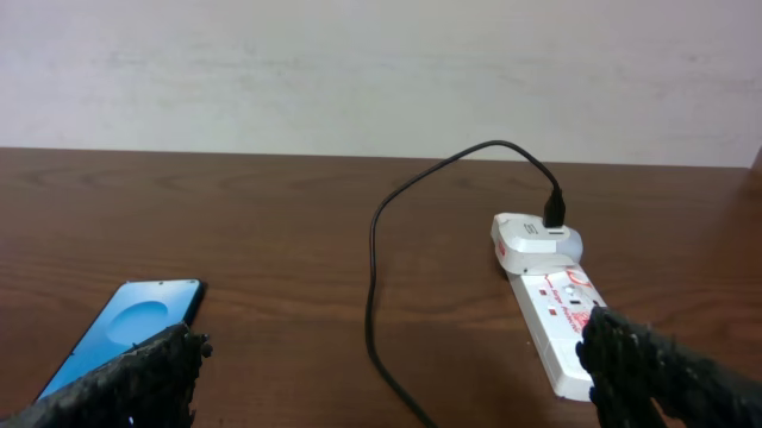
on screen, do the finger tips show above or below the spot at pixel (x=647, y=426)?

above

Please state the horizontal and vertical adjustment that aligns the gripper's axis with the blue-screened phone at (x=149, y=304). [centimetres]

19.4 cm left, 13.5 cm down

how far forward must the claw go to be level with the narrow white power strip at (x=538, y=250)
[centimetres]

21.3 cm

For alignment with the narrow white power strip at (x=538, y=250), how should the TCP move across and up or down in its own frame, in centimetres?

13.5 cm right, 9.4 cm down

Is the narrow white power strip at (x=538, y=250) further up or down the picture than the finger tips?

up

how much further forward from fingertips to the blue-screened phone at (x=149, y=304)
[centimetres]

18.9 cm

